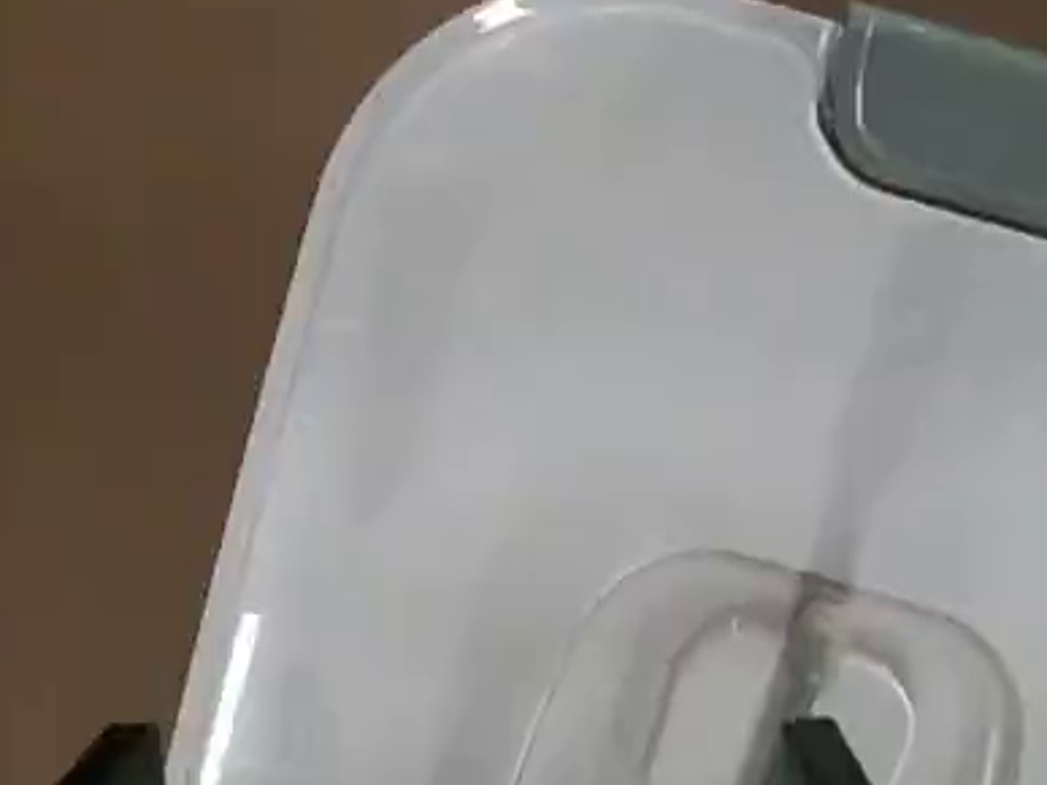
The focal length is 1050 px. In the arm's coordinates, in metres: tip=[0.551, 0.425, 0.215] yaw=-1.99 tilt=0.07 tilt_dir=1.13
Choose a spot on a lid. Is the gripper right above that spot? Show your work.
Lid: pixel (604, 334)
Where the gripper would land: (516, 600)
Gap right in the image ≈ 0.018 m
Gap up in the image ≈ 0.053 m
Image right, in the arm's axes = (cos(yaw), sin(yaw)) = (cos(-1.99), sin(-1.99)) = (-0.407, -0.913)
Image up, in the arm's axes = (-sin(yaw), cos(yaw)) = (0.913, -0.407)
Move = gap right × image right + gap up × image up = 0.018 × (-0.407, -0.913) + 0.053 × (0.913, -0.407) = (0.041, -0.038) m
New position = tip + move = (0.551, 0.425) + (0.041, -0.038) = (0.592, 0.387) m
Distance to move = √(0.041² + (-0.038)²) = 0.056 m
Lined up (within 0.02 m)? 0.056 ≥ 0.02, so no
